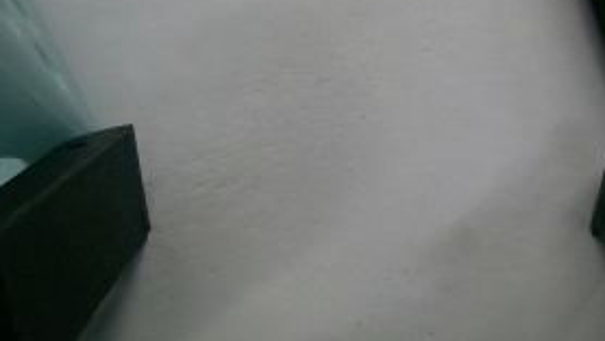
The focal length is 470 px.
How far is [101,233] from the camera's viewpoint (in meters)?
0.08

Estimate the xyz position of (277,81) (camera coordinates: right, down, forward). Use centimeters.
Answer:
(-0.6, -2.1, 11.1)

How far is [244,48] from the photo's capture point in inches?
4.53

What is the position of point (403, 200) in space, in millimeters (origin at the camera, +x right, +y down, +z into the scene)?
(22, 6, 99)

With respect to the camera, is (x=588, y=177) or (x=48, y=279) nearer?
(x=48, y=279)

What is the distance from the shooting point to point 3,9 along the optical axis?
7.5cm

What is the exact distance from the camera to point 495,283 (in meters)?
0.09

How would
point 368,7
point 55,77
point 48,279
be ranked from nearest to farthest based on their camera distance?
point 48,279 → point 55,77 → point 368,7

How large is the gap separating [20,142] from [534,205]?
0.10 meters

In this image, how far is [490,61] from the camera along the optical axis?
11.1 cm

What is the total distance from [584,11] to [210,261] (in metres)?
0.11

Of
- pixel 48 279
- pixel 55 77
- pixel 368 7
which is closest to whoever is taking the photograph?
pixel 48 279

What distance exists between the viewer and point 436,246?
9.5 centimetres

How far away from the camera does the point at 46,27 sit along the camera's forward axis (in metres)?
0.12

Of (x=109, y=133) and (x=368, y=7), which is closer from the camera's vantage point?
(x=109, y=133)

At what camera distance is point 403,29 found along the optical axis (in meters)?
0.12

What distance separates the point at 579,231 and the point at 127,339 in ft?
0.30

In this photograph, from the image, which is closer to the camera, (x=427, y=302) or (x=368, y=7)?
(x=427, y=302)

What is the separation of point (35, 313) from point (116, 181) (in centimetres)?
2.5

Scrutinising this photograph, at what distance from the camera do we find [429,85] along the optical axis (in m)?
0.11

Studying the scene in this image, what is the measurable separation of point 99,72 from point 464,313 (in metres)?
0.10

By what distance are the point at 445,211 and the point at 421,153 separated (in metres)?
0.01

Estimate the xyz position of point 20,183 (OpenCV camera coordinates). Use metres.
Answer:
(-0.040, 0.002, 0.070)
